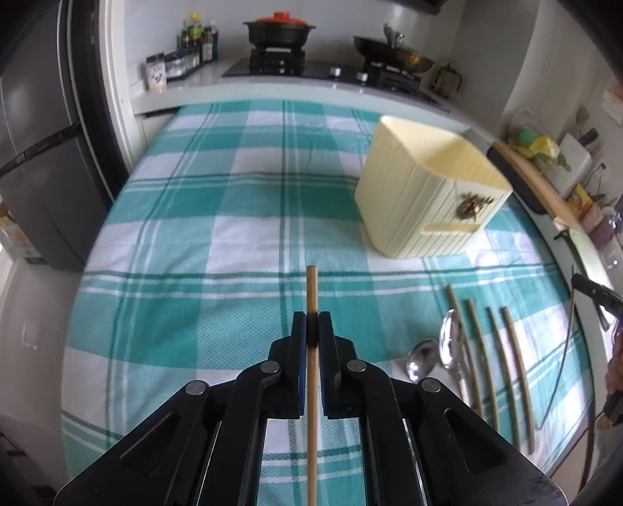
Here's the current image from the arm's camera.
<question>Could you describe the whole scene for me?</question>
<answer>This is a kitchen seen from a black gripper above a table covered with a teal and white checked cloth. A cream container, some metal spoons and several wooden sticks are on the cloth. Behind it is a counter with a stove and cookware, and a dark fridge stands on the left.</answer>
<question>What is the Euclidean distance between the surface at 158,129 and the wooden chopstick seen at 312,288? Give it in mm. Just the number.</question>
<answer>687</answer>
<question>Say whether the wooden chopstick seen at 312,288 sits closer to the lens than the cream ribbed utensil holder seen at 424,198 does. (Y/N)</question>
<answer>Y</answer>
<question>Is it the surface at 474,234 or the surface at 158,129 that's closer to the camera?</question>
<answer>surface at 474,234</answer>
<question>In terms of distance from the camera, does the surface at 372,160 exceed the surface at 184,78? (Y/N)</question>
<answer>N</answer>
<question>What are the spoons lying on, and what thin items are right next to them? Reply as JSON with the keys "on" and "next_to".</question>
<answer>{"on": "checked cloth", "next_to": "chopsticks"}</answer>
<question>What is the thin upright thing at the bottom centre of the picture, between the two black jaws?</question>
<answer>It is a wooden chopstick held by the gripper.</answer>
